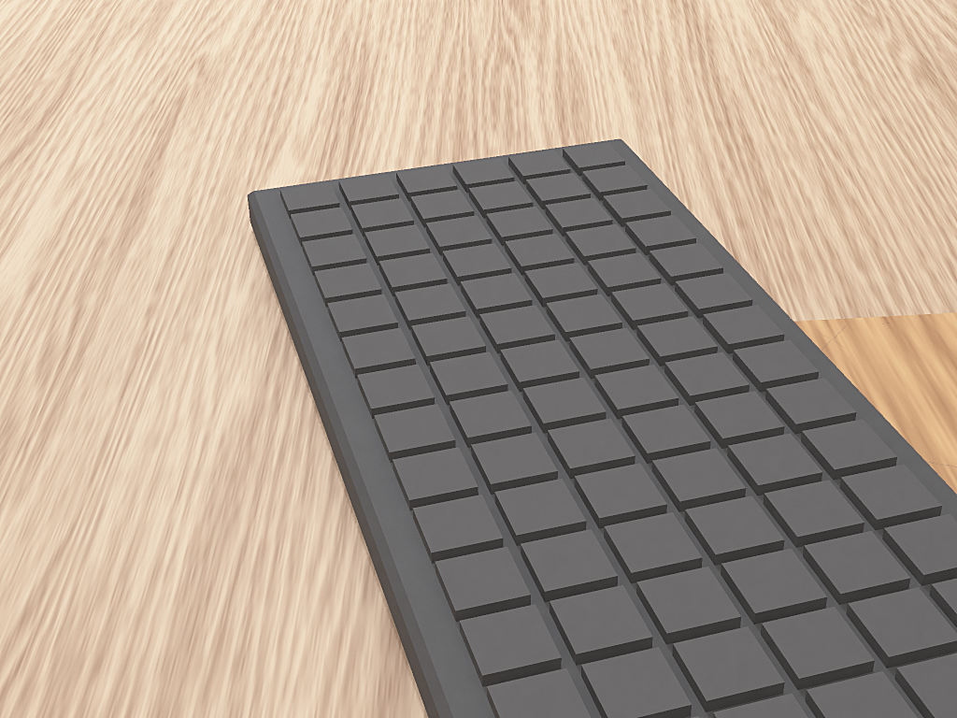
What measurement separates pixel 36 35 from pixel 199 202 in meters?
0.196

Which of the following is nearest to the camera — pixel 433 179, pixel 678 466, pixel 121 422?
pixel 678 466

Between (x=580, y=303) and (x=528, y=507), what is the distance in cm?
9.0

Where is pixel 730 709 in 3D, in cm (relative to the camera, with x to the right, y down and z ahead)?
(4.7, 6.5, 26.8)

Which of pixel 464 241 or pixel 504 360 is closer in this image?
pixel 504 360

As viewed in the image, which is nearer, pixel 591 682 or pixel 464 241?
pixel 591 682

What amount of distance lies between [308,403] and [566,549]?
4.18 inches

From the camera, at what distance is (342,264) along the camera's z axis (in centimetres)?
41.8

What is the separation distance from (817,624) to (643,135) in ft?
0.916

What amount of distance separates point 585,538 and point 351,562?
5.7 cm

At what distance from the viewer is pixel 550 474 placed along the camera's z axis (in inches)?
13.05

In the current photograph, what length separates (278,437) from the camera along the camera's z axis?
1.229 ft

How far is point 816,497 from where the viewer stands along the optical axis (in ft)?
1.054

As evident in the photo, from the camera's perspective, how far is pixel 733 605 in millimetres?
292

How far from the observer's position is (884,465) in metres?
0.334

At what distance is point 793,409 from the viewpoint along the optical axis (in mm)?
350

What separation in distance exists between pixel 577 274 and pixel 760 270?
0.224ft

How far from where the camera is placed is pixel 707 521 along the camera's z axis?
31.5 cm

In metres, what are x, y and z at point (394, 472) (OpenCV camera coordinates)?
(-0.019, 0.026, 0.336)

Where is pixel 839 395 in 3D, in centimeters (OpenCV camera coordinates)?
(8.8, 0.9, 35.5)

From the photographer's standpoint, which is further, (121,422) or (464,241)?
(464,241)

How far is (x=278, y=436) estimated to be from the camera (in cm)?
37.5

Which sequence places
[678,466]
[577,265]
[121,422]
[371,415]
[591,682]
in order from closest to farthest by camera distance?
1. [591,682]
2. [678,466]
3. [371,415]
4. [121,422]
5. [577,265]
